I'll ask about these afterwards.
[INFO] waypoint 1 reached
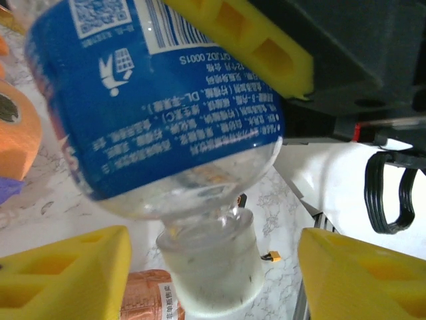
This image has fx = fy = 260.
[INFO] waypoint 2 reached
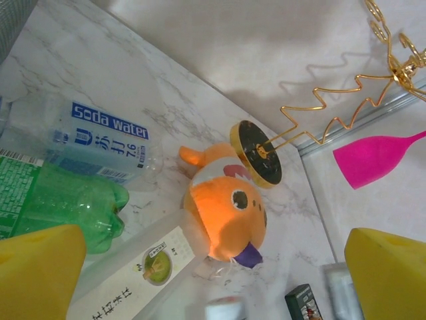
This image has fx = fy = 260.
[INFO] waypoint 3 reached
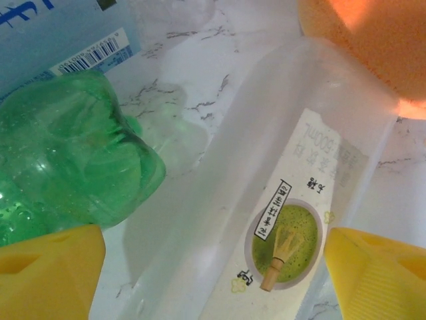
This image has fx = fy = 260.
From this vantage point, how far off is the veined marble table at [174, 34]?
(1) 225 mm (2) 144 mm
2
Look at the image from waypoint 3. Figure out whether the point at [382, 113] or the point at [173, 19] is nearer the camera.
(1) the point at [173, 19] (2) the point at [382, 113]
2
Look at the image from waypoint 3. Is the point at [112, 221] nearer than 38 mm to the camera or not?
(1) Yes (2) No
2
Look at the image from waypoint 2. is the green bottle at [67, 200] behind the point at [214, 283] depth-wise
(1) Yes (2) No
2
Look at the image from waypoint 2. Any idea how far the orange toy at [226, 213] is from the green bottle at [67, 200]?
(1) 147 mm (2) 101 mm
1
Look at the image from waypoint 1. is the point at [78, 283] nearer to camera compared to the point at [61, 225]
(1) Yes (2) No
1
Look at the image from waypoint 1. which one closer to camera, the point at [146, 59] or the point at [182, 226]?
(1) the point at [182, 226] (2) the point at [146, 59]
2
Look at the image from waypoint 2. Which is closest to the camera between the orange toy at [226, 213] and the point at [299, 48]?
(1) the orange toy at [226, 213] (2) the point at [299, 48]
1
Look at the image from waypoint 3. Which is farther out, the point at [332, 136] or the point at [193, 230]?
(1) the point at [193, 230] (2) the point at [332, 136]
1
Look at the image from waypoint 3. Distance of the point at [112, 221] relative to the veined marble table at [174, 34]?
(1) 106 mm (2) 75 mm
1
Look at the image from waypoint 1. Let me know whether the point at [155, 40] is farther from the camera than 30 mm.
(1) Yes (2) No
1
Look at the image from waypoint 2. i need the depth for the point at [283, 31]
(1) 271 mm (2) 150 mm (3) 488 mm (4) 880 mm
3
